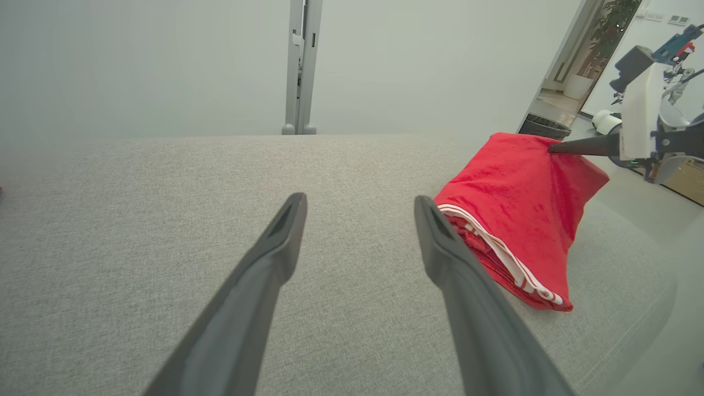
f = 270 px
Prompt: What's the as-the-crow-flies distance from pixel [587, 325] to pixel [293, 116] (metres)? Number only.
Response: 0.810

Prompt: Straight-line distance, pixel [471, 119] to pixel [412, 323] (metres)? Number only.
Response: 1.094

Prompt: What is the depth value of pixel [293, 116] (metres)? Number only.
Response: 0.846

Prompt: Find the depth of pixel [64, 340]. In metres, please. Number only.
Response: 0.160

